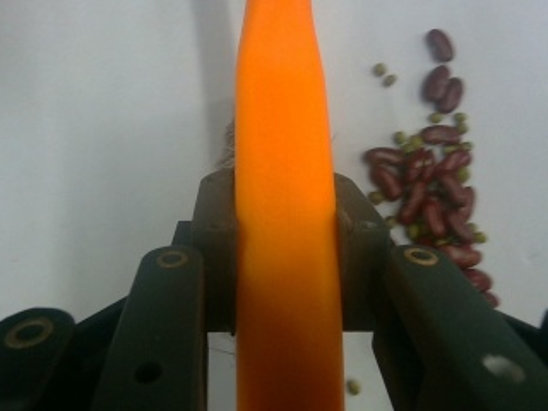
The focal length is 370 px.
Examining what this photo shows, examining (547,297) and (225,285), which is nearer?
(225,285)

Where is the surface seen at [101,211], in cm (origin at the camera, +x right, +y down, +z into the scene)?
(-6.9, 0.2, 14.4)

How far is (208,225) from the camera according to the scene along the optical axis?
2.99 inches

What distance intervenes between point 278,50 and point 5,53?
0.479ft

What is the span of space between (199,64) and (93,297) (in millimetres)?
105

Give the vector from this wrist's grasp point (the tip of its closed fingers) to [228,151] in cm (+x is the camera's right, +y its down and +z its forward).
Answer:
(-1.9, -3.0, 3.7)

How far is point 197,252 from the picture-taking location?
0.074 meters

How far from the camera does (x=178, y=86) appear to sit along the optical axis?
154 millimetres

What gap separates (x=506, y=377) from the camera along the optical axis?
0.048 metres

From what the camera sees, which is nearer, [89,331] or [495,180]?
[89,331]

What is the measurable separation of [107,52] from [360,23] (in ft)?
0.361

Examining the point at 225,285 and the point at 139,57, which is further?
the point at 139,57

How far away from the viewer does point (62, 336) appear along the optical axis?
0.056 m

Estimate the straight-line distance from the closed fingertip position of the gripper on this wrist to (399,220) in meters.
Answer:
0.058

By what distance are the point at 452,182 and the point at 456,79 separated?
0.044 metres

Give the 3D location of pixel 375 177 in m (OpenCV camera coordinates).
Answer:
(0.039, -0.011, 0.148)

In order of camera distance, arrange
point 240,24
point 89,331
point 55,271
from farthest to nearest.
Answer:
point 240,24 > point 55,271 > point 89,331

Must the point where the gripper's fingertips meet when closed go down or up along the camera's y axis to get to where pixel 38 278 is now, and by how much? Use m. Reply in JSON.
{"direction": "down", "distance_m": 0.020}

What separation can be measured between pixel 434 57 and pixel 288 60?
10.8cm

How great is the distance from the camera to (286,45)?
0.078m

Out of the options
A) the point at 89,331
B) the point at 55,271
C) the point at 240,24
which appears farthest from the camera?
the point at 240,24

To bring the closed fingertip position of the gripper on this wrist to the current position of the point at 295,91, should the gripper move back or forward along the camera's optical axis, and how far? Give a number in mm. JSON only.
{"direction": "back", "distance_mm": 35}

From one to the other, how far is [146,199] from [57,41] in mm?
84

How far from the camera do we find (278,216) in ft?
0.231

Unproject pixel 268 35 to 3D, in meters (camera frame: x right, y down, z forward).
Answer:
(-0.001, -0.036, 0.078)

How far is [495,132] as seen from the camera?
0.155 m

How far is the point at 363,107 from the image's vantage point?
0.155 metres
